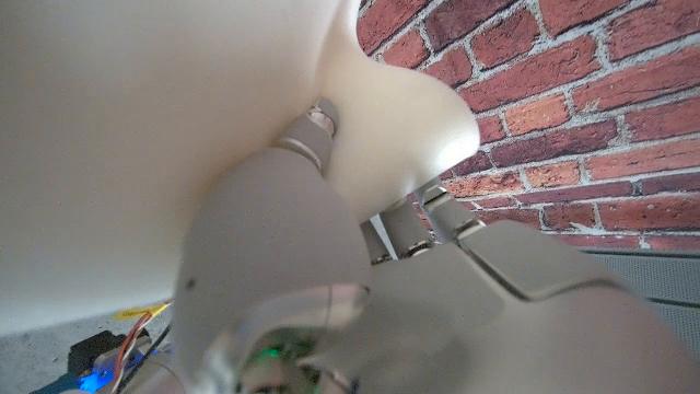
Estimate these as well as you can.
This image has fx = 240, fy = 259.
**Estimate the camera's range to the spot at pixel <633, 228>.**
I'd say 48.1 cm.

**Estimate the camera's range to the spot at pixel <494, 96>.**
I'd say 44.4 cm.

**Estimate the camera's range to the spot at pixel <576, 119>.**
I'd say 40.6 cm.

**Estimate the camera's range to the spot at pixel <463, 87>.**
I'd say 45.8 cm.

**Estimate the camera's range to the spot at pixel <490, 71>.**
I'd say 41.9 cm.

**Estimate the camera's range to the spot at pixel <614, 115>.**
I'd say 37.8 cm.

